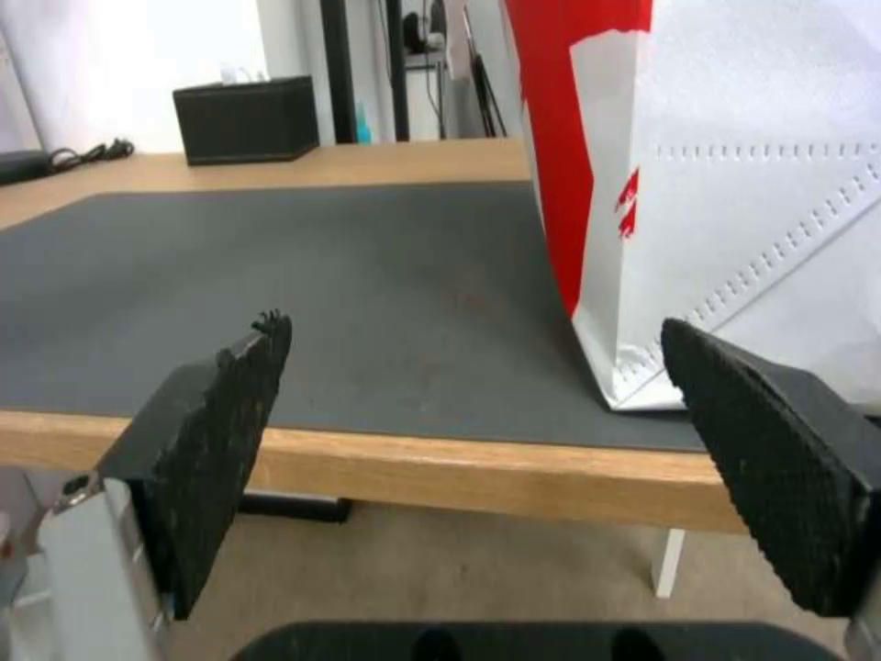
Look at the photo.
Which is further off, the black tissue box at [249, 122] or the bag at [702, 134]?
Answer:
The black tissue box.
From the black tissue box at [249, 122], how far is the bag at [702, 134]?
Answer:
About 732 millimeters.
